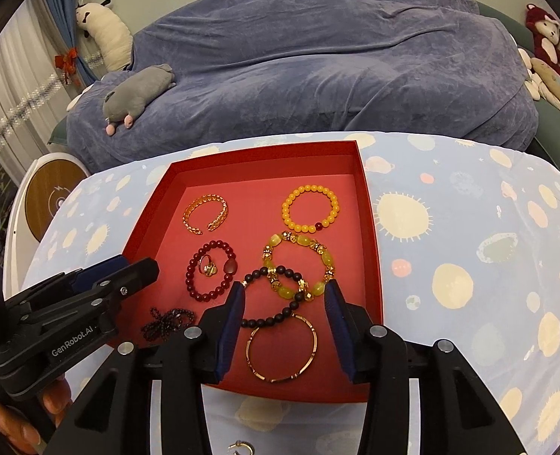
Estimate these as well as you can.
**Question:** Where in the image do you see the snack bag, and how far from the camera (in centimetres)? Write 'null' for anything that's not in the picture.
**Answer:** null

**Question:** Now determine: pixel x=210, y=88 or the red tray at x=369, y=218, which is farther from the camera? Write 'null' for anything that's not in the picture.
**Answer:** pixel x=210, y=88

**Question:** Locate a pale blue planet-print cloth and estimate the distance from the camera (centimetres). Write 'null' for anything that's not in the picture.
**Answer:** x=470, y=241, 18.4 cm

**Question:** At which pixel can you see a gold cuff, and how far away, in centimetres? Write 'null' for anything that's not in the picture.
**Answer:** x=205, y=216, 27.6 cm

**Question:** how far away is pixel x=393, y=192 from pixel x=271, y=288
**Answer:** around 17.1 cm

**Question:** How far off is pixel x=385, y=171 from whoever took this picture?
**Answer:** around 26.3 cm

